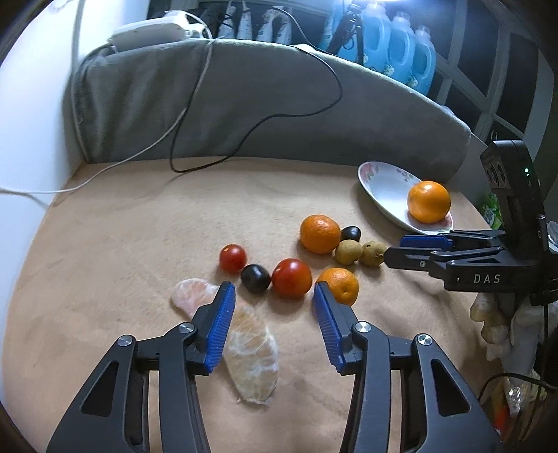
> Depth of pixel [317, 207] from the viewer, in cm?
Roughly 26.4cm.
> Out of pixel [295, 199] and pixel [249, 315], which one is the farther away?
Pixel [295, 199], I'd say.
> Compute the depth of pixel [393, 223] in camera coordinates. Report lengths in cm.
That's 27.1cm.
> How much distance lies between pixel [135, 213] and pixel [293, 130], point to point, in cm?
Estimated: 25.7cm.
> Check if pixel [135, 213] is closer to camera than pixel [293, 130]. Write 1 for yes and 0 for no.
1
> If I'm looking through this camera, how far away is pixel [259, 259], in cm?
Depth: 19.5cm.
> How far apart, point to point, are pixel [249, 315] and pixel [295, 199], in cm?
About 17.3cm.
